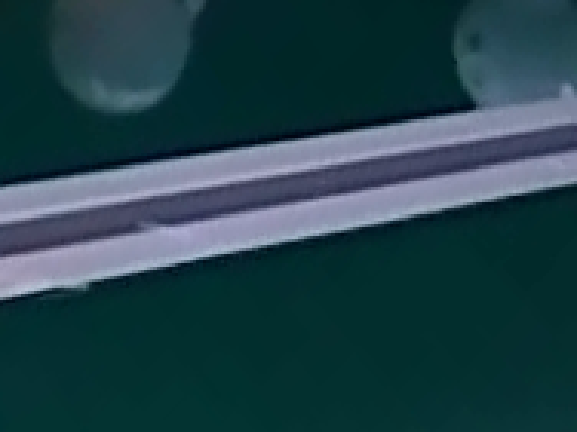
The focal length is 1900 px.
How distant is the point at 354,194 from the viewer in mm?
998

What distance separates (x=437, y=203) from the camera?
968 mm

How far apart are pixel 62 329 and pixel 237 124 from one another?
30.50 inches

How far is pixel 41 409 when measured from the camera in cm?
91.5

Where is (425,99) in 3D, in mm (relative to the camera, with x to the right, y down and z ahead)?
(121, -103, 1673)

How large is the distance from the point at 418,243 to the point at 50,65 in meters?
0.728

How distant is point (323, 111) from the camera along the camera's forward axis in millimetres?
1667

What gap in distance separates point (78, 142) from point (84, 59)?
0.080 metres

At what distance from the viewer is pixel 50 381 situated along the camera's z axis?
0.907 meters

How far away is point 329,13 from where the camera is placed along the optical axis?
1.591 metres

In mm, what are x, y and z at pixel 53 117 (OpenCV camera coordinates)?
(-202, -85, 1651)

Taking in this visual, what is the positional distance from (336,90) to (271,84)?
0.190 ft

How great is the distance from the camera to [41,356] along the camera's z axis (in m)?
0.902

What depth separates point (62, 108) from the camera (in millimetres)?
1645

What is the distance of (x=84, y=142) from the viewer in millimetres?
1666

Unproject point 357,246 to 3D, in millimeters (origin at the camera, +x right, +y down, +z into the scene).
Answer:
(36, 16, 992)

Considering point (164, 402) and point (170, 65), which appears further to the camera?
point (170, 65)

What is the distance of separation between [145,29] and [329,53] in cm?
15.8

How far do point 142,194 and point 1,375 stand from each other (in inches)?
5.19
